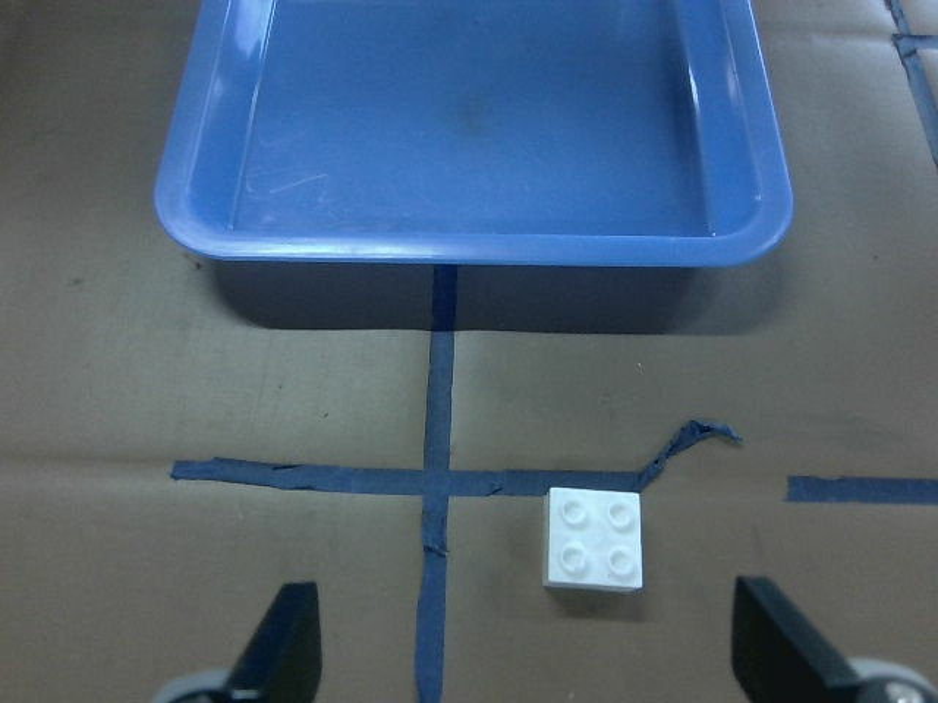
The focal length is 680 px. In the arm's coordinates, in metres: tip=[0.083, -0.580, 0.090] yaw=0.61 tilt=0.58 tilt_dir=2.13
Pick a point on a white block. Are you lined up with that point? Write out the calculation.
White block: at (594, 526)
Spot straight below the gripper: (504, 632)
Gap right in the picture ≈ 0.031 m
Gap up in the picture ≈ 0.032 m
Picture right, in the arm's axes = (cos(yaw), sin(yaw)) = (cos(0.61), sin(0.61)) = (0.820, 0.573)
Picture up, in the arm's axes = (-sin(yaw), cos(yaw)) = (-0.573, 0.820)
Move = gap right × picture right + gap up × picture up = 0.031 × (0.820, 0.573) + 0.032 × (-0.573, 0.820) = (0.007, 0.044) m
New position = tip + move = (0.083, -0.580) + (0.007, 0.044) = (0.090, -0.536) m
Length of the move = √(0.007² + 0.044²) = 0.045 m
Lined up (within 0.02 m)? 0.045 ≥ 0.02, so no
